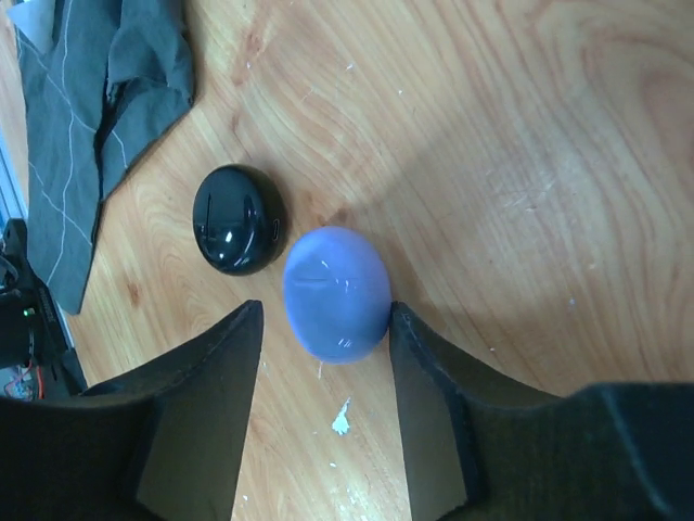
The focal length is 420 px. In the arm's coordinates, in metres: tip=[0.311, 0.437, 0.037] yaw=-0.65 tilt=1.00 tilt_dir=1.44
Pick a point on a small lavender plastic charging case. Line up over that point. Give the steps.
Small lavender plastic charging case: pixel (338, 299)
Going straight down, the gripper lands at: (325, 313)
Offset right in the picture ≈ 0.011 m
Offset up in the picture ≈ 0.007 m
Picture right, in the arm's axes = (cos(yaw), sin(yaw)) = (cos(-0.65), sin(-0.65)) = (0.796, -0.605)
Picture up, in the arm's axes = (-sin(yaw), cos(yaw)) = (0.605, 0.796)
Move = offset right × picture right + offset up × picture up = 0.011 × (0.796, -0.605) + 0.007 × (0.605, 0.796) = (0.013, -0.001) m
Goal = tip + move = (0.311, 0.437) + (0.013, -0.001) = (0.324, 0.436) m
Distance to move = √(0.013² + (-0.001)²) = 0.013 m
Lined up already (within 0.02 m)? 0.013 < 0.02, so yes
